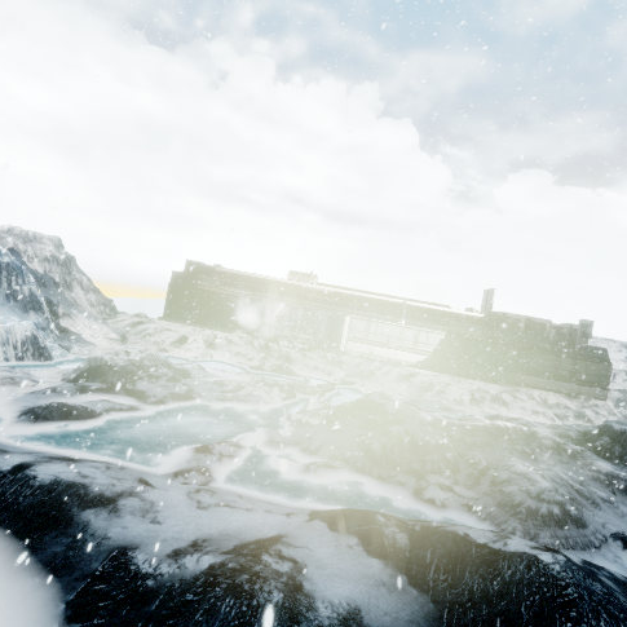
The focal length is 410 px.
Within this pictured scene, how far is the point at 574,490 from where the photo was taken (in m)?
12.2

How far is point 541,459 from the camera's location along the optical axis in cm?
1356

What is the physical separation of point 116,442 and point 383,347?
20455mm

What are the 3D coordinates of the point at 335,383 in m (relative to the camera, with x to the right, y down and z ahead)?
(1.33, 4.02, 23.77)

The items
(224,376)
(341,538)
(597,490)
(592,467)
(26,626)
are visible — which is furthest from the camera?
(224,376)

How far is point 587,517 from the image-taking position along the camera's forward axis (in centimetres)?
1097

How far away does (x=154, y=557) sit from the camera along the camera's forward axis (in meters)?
6.83

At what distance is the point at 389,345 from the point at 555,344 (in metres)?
11.6

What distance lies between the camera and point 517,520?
10227 mm

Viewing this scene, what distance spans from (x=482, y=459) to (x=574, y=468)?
12.4 ft

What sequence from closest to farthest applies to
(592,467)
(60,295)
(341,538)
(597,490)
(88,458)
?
(341,538)
(88,458)
(597,490)
(592,467)
(60,295)

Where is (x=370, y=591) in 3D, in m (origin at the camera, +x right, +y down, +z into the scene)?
(0.92, 4.40, 6.64)

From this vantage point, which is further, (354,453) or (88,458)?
(354,453)

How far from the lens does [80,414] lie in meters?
12.9

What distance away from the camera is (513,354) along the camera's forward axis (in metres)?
28.1

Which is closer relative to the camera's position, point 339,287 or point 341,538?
point 341,538

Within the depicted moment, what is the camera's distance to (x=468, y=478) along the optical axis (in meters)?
12.1

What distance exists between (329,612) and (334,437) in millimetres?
7975

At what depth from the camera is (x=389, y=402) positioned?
15.5 metres

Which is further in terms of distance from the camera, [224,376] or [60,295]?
[60,295]

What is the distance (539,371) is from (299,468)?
2258cm

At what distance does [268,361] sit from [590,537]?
62.1 ft

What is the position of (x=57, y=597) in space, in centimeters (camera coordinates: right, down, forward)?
(-363, 407, 628)
